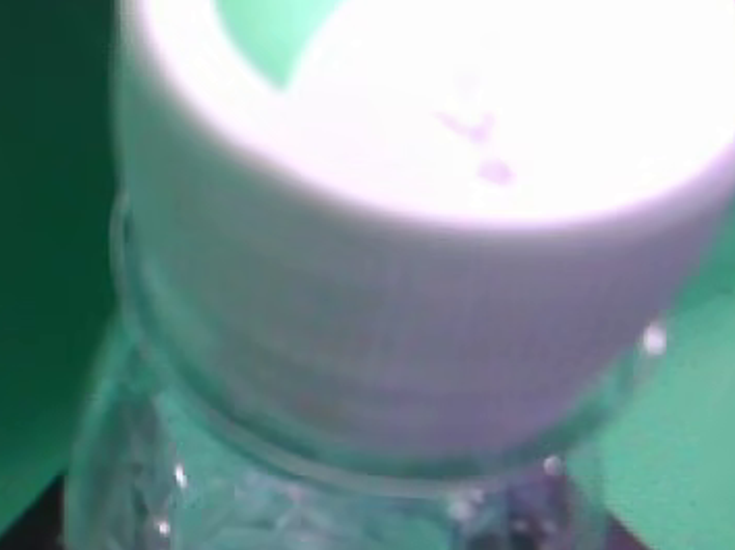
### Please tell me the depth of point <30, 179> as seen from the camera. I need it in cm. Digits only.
45.2

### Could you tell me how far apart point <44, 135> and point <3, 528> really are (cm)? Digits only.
18.3

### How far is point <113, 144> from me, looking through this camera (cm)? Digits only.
46.1

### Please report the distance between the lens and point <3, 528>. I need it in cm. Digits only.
37.0

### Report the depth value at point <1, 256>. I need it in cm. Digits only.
43.0

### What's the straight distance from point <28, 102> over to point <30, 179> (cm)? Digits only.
4.7

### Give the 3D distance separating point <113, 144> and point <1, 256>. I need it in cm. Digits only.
7.3

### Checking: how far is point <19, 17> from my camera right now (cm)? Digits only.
50.5

